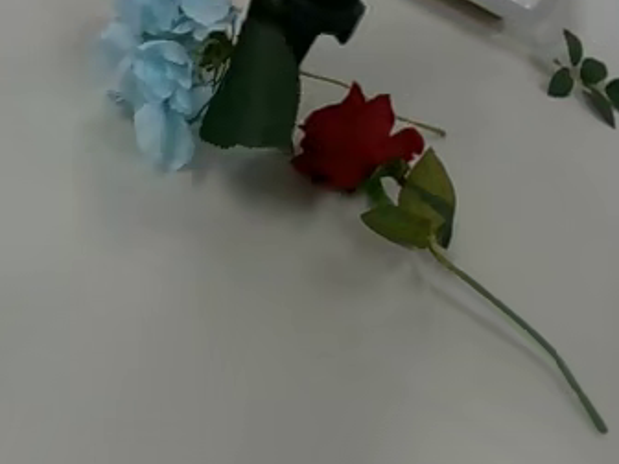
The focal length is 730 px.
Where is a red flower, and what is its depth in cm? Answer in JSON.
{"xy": [350, 137], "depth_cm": 51.0}
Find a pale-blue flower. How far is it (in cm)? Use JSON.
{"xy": [163, 52], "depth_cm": 45.5}
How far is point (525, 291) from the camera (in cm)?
55.8
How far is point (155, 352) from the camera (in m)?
0.421
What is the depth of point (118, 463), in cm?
37.7
